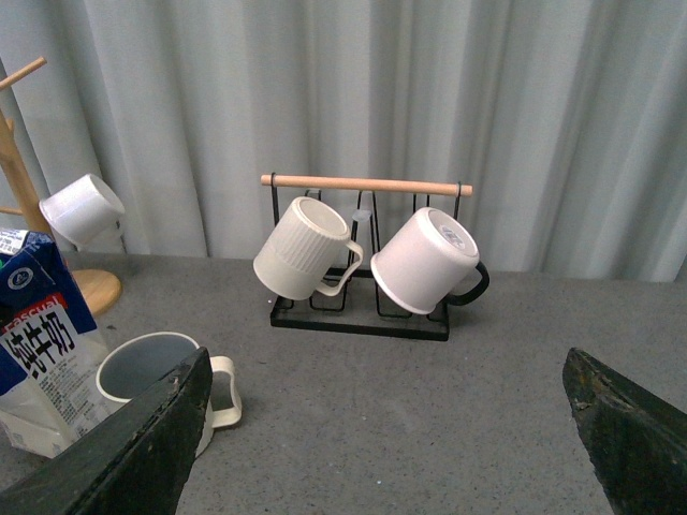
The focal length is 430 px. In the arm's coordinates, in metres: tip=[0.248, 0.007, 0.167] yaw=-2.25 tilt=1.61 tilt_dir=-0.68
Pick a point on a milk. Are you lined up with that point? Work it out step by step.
Milk: at (38, 343)
Spot straight below the gripper: below the picture
Error right in the picture ≈ -0.235 m
Error up in the picture ≈ 0.167 m
Picture right, in the arm's axes = (cos(yaw), sin(yaw)) = (cos(-2.25), sin(-2.25)) = (-0.628, -0.778)
Picture up, in the arm's axes = (-sin(yaw), cos(yaw)) = (0.778, -0.628)
Move = error right × picture right + error up × picture up = -0.235 × (-0.628, -0.778) + 0.167 × (0.778, -0.628) = (0.278, 0.078) m
Target = tip + move = (0.248, 0.007) + (0.278, 0.078) = (0.526, 0.085) m
Distance to move = √(0.278² + 0.078²) = 0.289 m
Lined up (within 0.02 m)? 0.289 ≥ 0.02, so no
